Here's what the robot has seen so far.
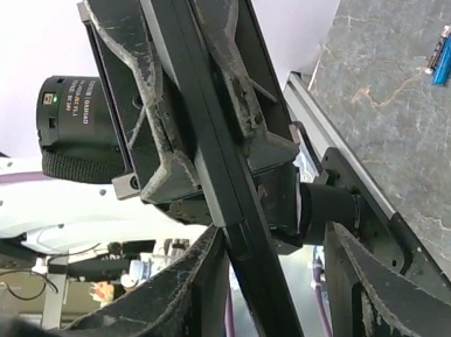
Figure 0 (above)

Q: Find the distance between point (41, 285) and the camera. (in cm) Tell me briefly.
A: Maybe 77.8 cm.
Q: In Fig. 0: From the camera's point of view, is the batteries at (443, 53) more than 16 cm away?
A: Yes
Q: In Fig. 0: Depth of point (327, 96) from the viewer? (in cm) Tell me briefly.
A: It's 58.1 cm away.
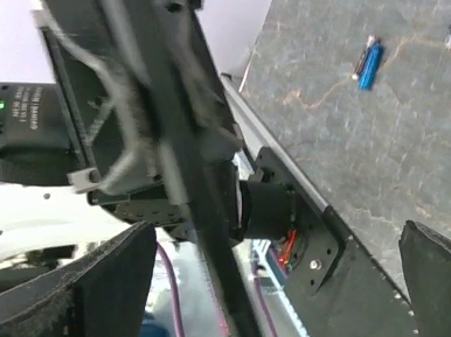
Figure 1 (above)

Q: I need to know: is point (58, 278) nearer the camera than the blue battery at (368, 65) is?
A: Yes
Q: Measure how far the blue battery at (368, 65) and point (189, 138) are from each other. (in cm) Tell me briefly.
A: Around 32.3 cm.
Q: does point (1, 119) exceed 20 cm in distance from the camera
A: Yes
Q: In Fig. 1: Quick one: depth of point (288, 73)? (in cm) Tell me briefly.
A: Close to 56.0 cm.
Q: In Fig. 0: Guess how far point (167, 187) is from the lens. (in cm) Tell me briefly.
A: Depth: 15.4 cm.
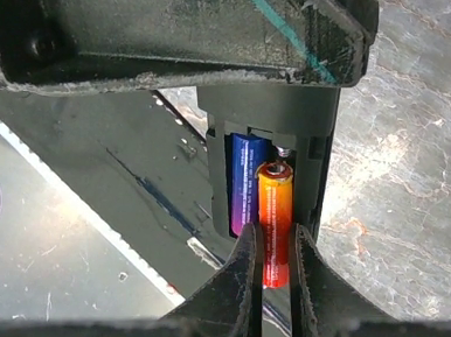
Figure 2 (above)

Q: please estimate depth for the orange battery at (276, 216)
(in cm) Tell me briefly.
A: About 13.7 cm.
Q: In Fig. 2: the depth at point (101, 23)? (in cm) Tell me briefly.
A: Depth: 10.9 cm.
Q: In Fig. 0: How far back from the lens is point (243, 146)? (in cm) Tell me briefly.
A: Roughly 11.8 cm from the viewpoint.
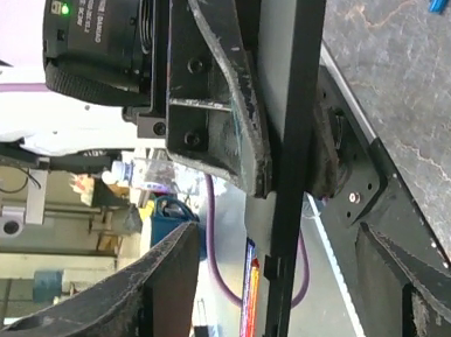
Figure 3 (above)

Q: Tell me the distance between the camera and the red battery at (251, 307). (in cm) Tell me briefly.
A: Around 15.7 cm.
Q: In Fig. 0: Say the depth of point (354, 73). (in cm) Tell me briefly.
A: Estimated at 52.1 cm.
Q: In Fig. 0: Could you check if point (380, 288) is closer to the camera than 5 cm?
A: No
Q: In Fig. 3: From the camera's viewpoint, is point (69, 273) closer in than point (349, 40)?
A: No
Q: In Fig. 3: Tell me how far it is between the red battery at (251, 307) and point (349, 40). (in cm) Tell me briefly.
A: Around 39.8 cm.
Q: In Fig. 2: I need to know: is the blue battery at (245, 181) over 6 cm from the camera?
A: Yes
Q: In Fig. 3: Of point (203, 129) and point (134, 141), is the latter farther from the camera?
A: Yes
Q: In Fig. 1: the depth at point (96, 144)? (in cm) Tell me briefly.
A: 20.1 cm.
